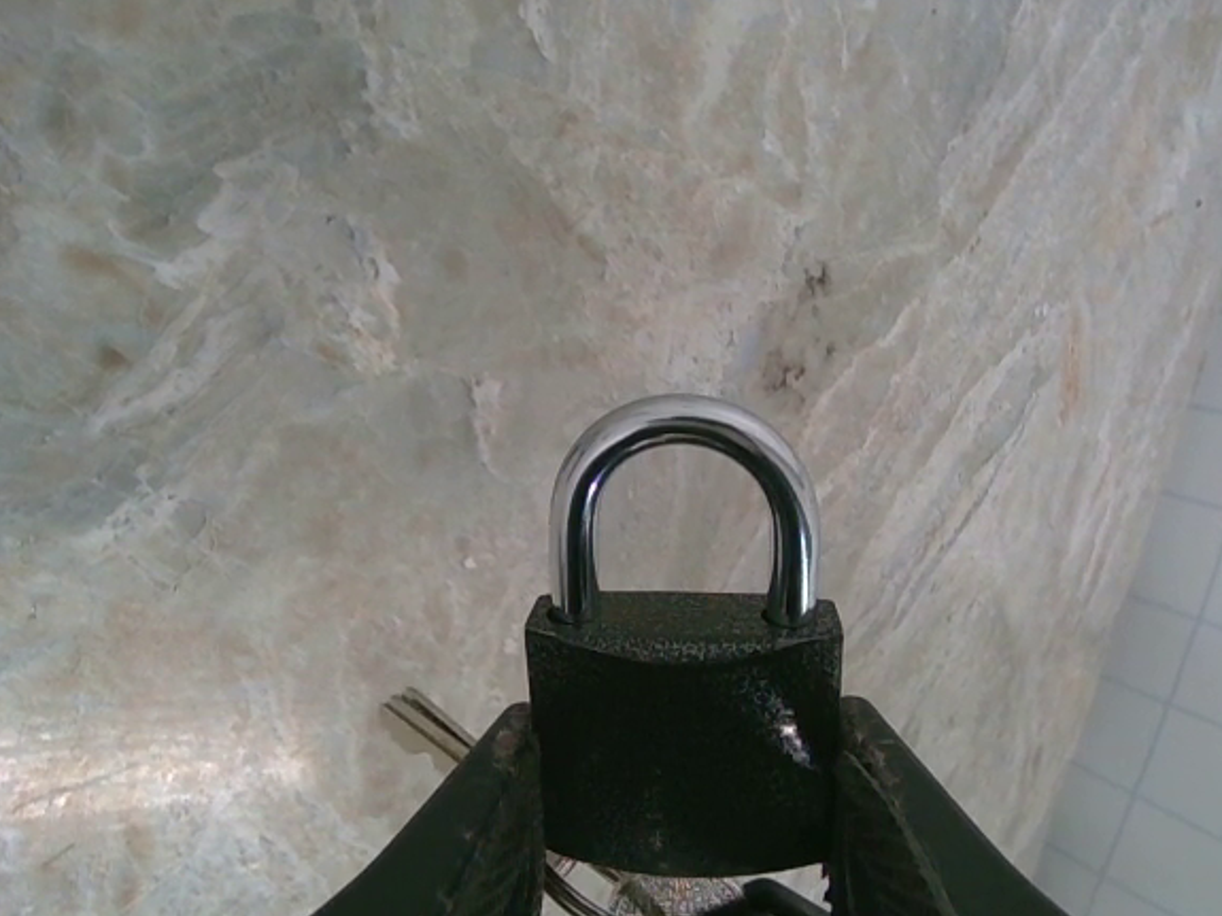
Compared with the silver shackle, is the black padlock down or up in the picture?
down
I'm curious, is the black padlock wider than 7.2 cm? Answer yes or no.
No.
